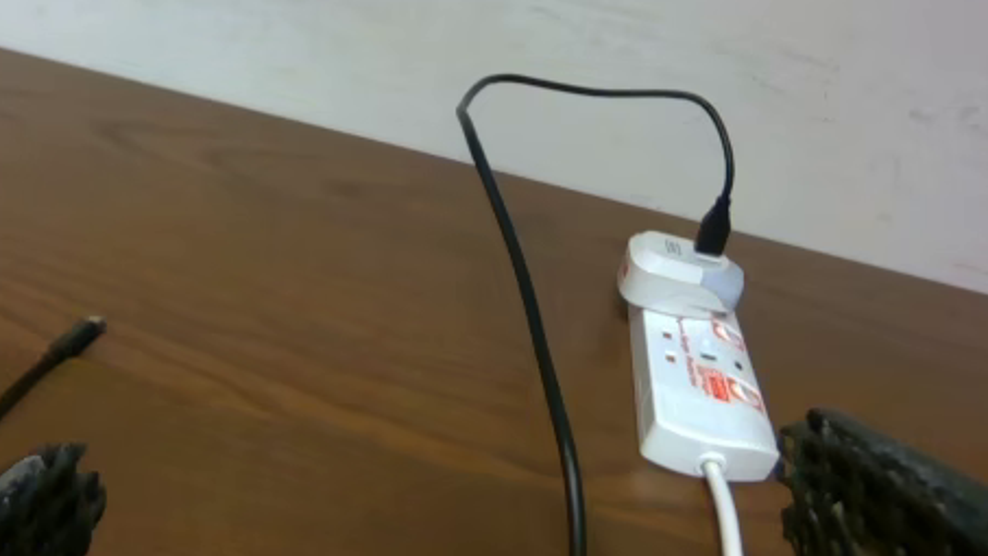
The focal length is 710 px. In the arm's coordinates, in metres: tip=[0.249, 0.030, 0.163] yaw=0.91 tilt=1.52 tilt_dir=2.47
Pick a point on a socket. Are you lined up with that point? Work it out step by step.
Socket: pixel (696, 365)
Going straight down, the gripper lands: below the picture
Offset right in the picture ≈ 0.179 m
Offset up in the picture ≈ 0.236 m
Picture right, in the arm's axes = (cos(yaw), sin(yaw)) = (cos(0.91), sin(0.91)) = (0.614, 0.790)
Picture up, in the arm's axes = (-sin(yaw), cos(yaw)) = (-0.790, 0.614)
Move = offset right * picture right + offset up * picture up = 0.179 * (0.614, 0.790) + 0.236 * (-0.790, 0.614) = (-0.077, 0.286) m
Target = tip + move = (0.249, 0.030) + (-0.077, 0.286) = (0.172, 0.316) m
Length of the move = sqrt((-0.077)^2 + 0.286^2) = 0.296 m
Lined up (within 0.02 m)? 0.296 >= 0.02, so no
